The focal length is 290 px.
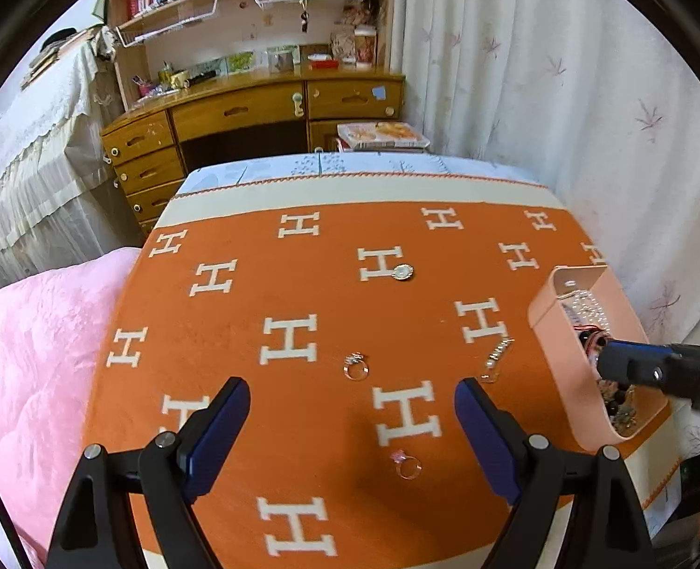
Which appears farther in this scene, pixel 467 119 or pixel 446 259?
pixel 467 119

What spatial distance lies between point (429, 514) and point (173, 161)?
1.228m

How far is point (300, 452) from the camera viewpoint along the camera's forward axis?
0.172 meters

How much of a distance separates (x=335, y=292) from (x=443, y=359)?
11.2cm

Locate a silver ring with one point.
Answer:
[355,367]

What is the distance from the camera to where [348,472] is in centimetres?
16.4

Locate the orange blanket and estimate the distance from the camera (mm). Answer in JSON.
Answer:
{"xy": [303, 408], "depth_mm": 193}

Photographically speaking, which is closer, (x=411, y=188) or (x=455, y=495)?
(x=455, y=495)

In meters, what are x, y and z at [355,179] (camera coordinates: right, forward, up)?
(0.008, 0.395, 0.152)

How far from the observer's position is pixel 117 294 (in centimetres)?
42.9

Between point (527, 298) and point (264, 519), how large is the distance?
31.1cm

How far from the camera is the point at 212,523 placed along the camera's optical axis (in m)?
0.130

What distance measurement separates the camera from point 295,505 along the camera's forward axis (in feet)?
0.481

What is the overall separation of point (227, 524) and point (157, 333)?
0.183 metres

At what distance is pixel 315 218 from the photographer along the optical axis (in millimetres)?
332

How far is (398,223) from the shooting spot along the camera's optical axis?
32.9 cm

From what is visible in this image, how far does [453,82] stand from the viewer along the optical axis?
0.615 metres

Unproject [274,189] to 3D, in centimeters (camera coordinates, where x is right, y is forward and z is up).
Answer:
(-10.4, 37.6, 13.4)

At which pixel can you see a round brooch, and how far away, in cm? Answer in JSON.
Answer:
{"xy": [402, 271], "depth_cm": 27.5}

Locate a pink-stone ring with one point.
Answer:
(407, 463)

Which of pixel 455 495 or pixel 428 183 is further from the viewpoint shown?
pixel 428 183

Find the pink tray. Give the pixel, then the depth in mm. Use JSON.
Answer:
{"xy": [564, 362], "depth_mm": 190}

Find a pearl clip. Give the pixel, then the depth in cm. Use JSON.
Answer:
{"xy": [495, 360], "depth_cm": 21.7}
